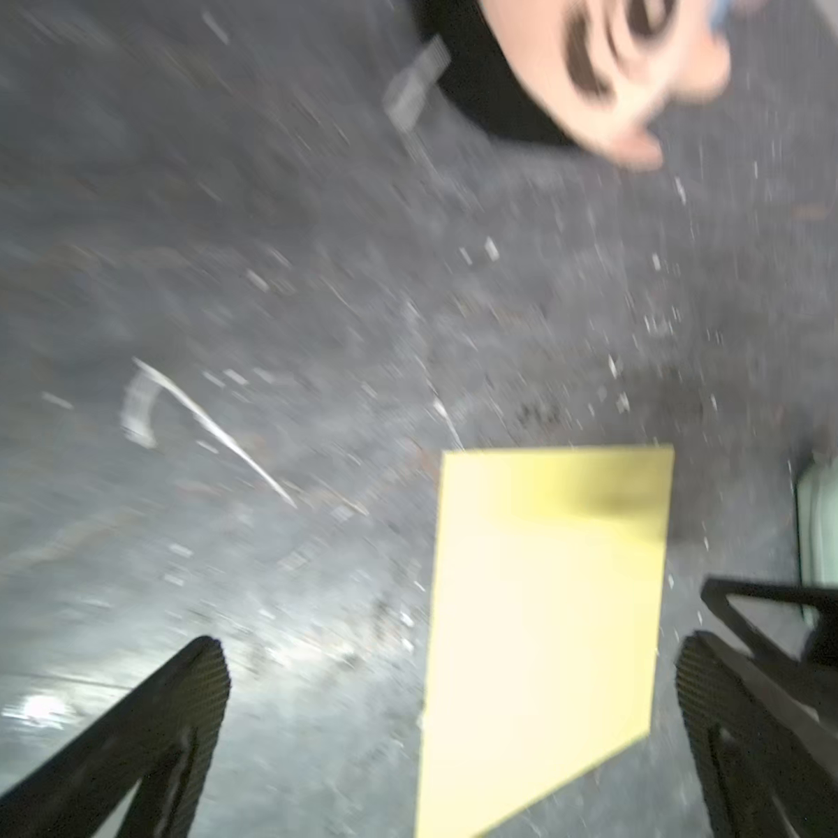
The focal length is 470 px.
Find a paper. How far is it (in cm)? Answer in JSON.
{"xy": [550, 528], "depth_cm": 27.0}
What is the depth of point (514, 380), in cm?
24.6
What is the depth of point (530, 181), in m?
0.242
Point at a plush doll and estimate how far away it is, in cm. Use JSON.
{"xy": [560, 71], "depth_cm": 16.3}
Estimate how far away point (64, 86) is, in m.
0.139
